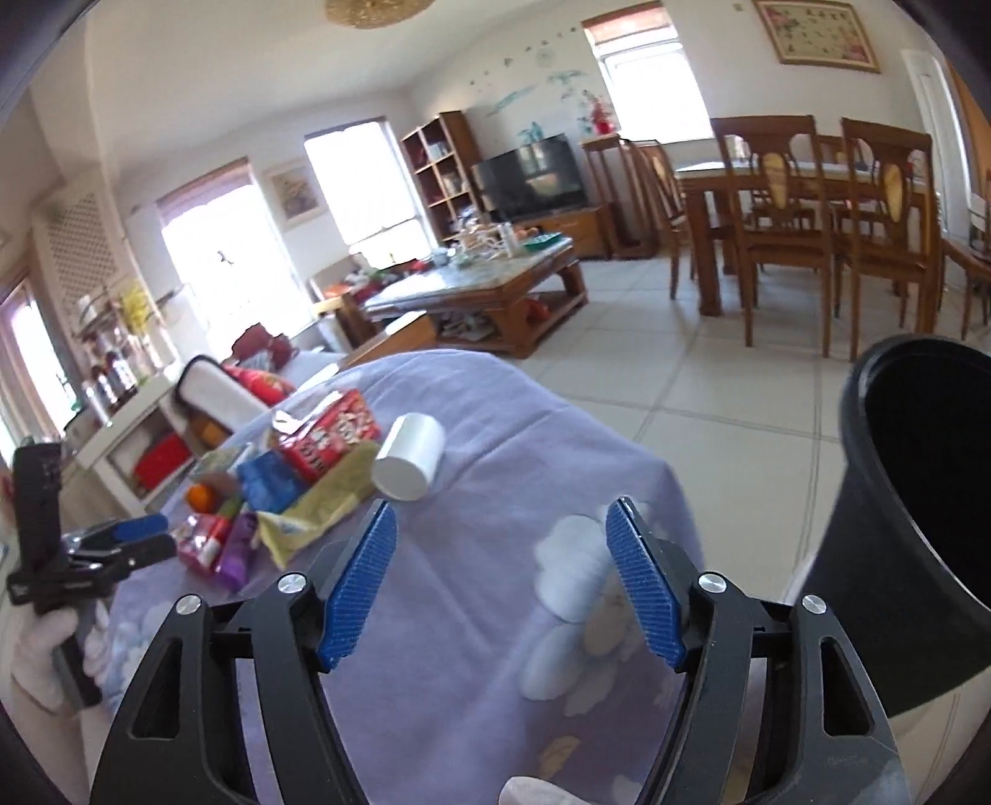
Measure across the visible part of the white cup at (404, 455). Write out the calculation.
Physical size ≈ 4.0 cm
Edges: (381, 446), (437, 468)
Size in the image = sqrt((437 - 381)^2 + (468 - 446)^2) = 60 px
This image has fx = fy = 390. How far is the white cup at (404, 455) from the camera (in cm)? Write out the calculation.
Depth = focal length * physical size / size in the image = 390 * 4.0 / 60 = 26.0 cm
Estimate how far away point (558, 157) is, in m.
2.924
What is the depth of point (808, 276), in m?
1.761
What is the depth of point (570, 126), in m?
2.899
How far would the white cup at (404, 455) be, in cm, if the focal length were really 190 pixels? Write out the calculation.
Depth = focal length * physical size / size in the image = 190 * 4.0 / 60 = 12.7 cm
